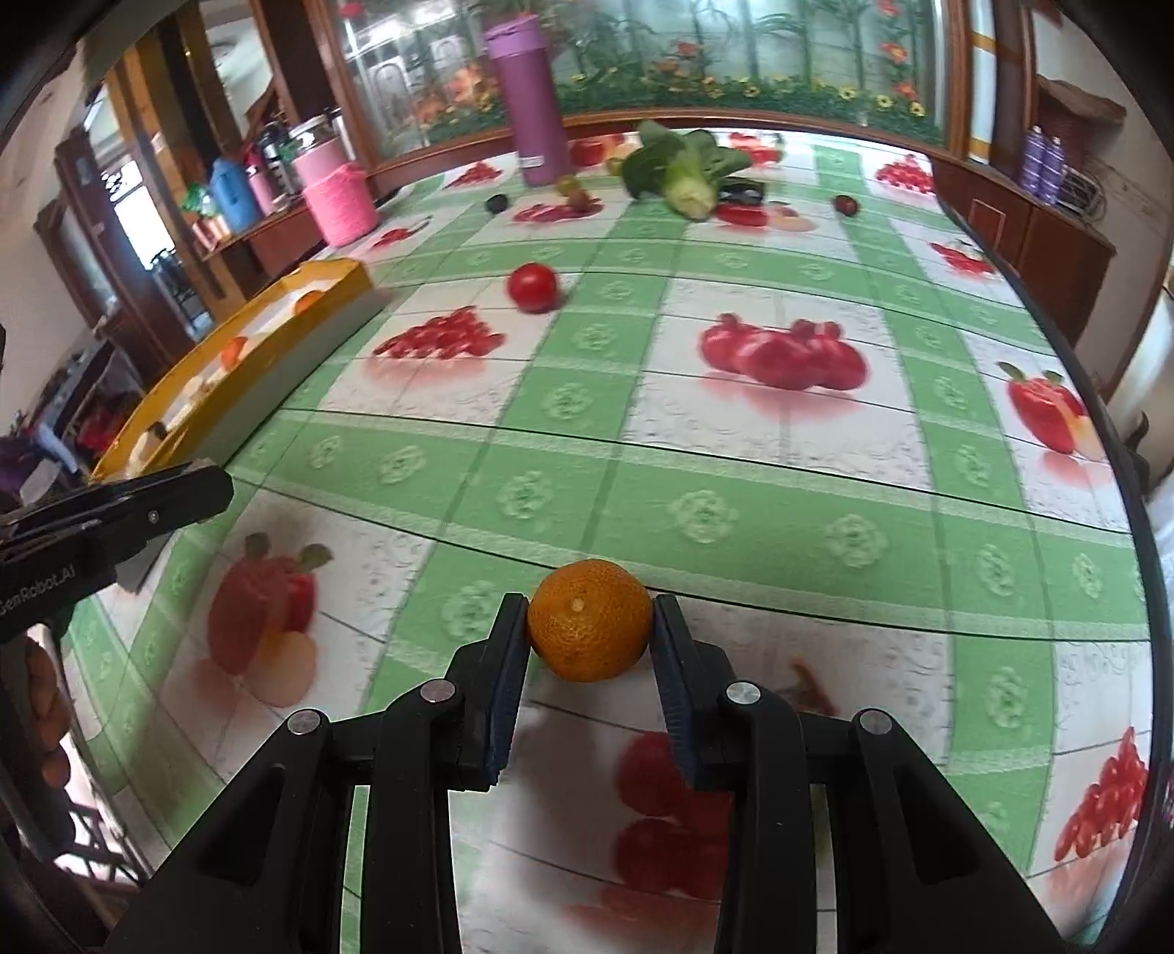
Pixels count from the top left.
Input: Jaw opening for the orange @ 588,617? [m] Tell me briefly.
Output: My estimate is 0.032 m.
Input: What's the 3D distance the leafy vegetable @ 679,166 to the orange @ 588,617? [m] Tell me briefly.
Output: About 0.365 m apart.
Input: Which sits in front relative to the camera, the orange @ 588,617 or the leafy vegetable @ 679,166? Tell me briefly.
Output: The orange is nearer.
